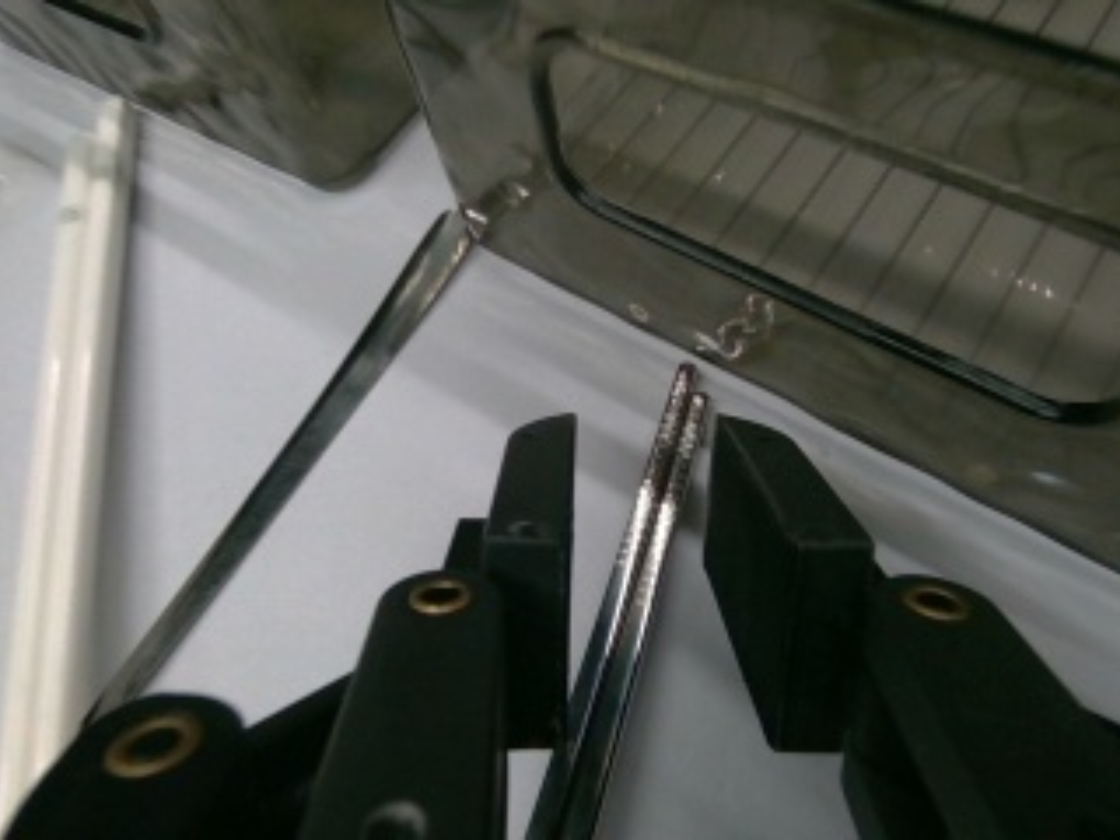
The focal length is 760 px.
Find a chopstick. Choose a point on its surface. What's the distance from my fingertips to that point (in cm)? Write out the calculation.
Where the fingertips would meet: pixel (626, 464), depth ≈ 11.2 cm
Chopstick: pixel (50, 687), depth ≈ 13.1 cm
Ahead = object depth − fingertip depth = 13.1 − 11.2 = 1.9 cm
Right of the fingertips ≈ -9.8 cm
Down from the fingertips ≈ 4.0 cm
Straight-line distance = √(ahead² + right² + down²) = √(1.9² + (-9.8)² + 4.0²) = 10.8 cm
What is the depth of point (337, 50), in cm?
15.5
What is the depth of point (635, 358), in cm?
14.6
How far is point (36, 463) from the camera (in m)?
0.150
